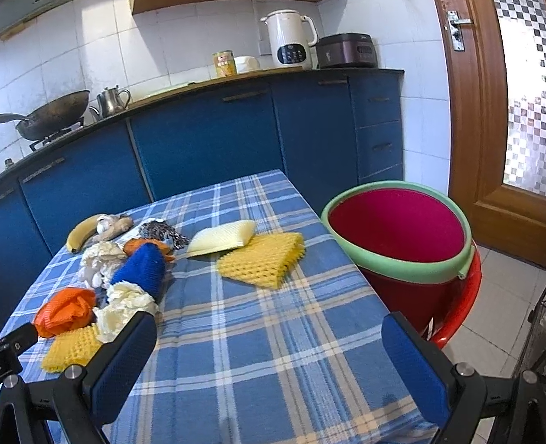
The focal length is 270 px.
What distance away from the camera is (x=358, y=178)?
1179mm

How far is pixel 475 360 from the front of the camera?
0.560 meters

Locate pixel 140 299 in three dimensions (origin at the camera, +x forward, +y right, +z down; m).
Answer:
(0.216, -0.122, 0.070)

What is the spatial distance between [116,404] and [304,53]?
1.179m

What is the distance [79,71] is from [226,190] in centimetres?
103.1

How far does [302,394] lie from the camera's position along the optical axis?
0.510 feet

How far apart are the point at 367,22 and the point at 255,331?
157.2 cm

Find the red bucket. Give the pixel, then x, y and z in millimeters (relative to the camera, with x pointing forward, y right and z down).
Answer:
(399, 227), at (489, 252, 9)

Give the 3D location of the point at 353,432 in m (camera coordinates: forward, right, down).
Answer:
(0.122, 0.051, 0.130)

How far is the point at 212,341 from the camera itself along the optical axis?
21.3 centimetres

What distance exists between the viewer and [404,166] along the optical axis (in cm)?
135.1

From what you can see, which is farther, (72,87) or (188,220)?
(72,87)

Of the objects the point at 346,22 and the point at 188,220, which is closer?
the point at 188,220

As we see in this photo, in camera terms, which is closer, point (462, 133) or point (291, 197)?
point (291, 197)

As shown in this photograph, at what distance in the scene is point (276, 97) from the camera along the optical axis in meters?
0.845

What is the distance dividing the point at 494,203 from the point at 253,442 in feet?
4.092

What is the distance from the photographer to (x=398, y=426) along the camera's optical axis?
11.7cm

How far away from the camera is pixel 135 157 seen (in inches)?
26.80
